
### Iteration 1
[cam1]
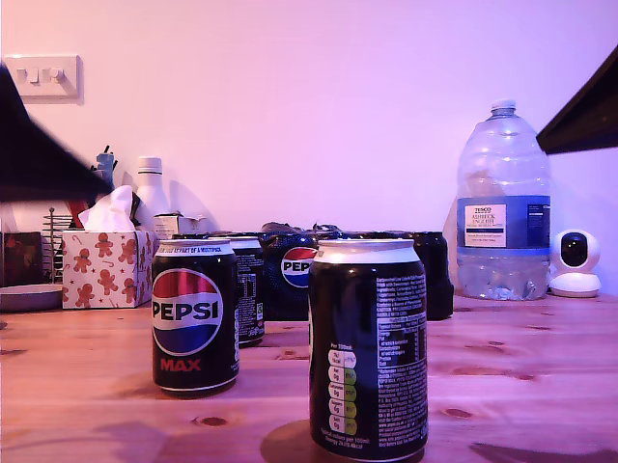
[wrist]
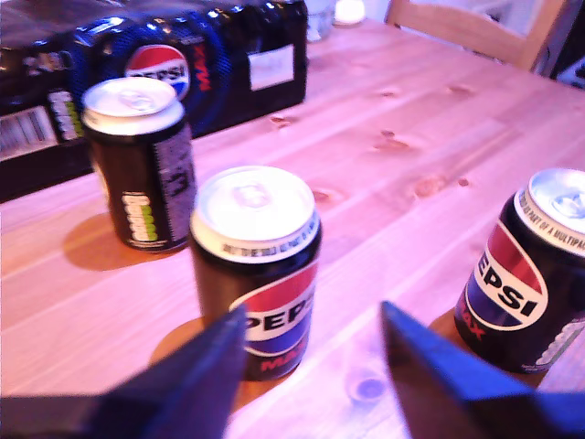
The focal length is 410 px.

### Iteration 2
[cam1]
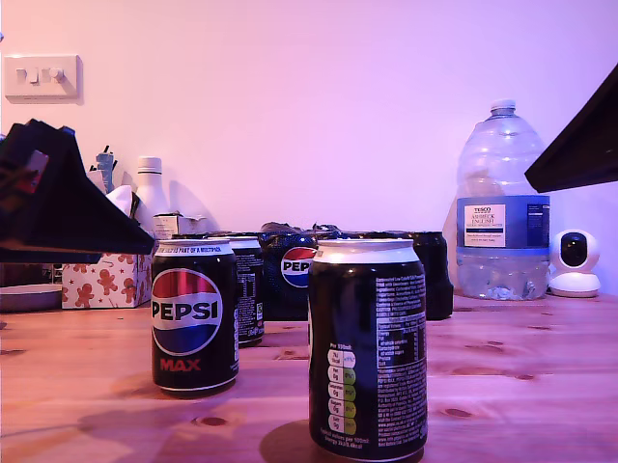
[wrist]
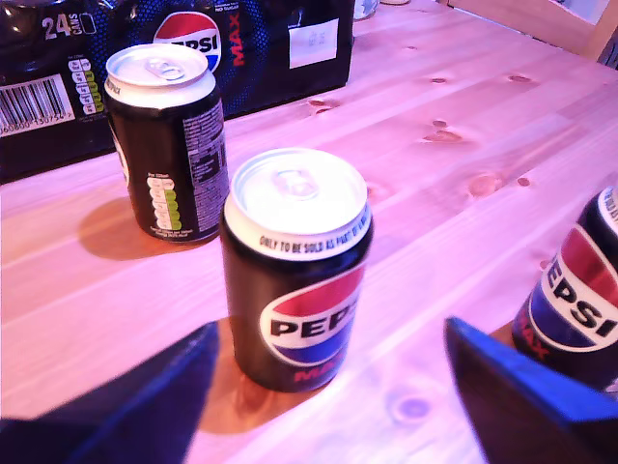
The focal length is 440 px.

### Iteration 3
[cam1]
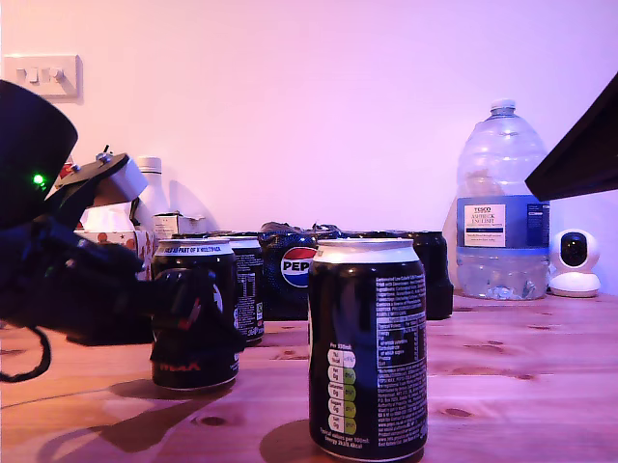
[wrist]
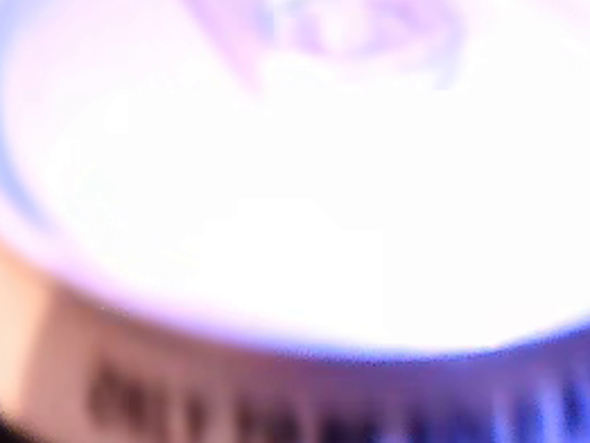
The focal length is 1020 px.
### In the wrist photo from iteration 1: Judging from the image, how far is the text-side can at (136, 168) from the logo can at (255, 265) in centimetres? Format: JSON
{"value_cm": 13.0}

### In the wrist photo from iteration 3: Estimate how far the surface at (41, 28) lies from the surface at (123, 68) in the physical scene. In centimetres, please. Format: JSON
{"value_cm": 0.7}

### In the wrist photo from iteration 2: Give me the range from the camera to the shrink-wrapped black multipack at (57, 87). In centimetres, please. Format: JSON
{"value_cm": 32.0}

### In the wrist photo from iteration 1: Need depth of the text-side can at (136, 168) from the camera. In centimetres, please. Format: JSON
{"value_cm": 26.2}

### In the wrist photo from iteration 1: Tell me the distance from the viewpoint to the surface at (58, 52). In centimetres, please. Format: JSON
{"value_cm": 32.6}

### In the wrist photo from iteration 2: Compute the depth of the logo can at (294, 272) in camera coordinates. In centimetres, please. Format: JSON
{"value_cm": 16.2}

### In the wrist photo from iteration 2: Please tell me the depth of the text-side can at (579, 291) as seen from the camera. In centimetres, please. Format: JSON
{"value_cm": 20.2}

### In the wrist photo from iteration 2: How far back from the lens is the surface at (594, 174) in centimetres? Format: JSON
{"value_cm": 40.5}

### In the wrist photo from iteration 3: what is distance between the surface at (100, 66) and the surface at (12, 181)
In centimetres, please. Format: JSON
{"value_cm": 1.1}

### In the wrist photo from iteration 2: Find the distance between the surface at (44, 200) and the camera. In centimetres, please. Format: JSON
{"value_cm": 32.6}

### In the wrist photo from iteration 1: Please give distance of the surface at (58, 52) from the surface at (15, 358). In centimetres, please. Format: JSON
{"value_cm": 22.9}

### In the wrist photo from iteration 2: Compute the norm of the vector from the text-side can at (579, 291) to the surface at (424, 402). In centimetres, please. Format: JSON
{"value_cm": 9.5}

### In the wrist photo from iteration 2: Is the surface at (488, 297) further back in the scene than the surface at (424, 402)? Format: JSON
{"value": true}

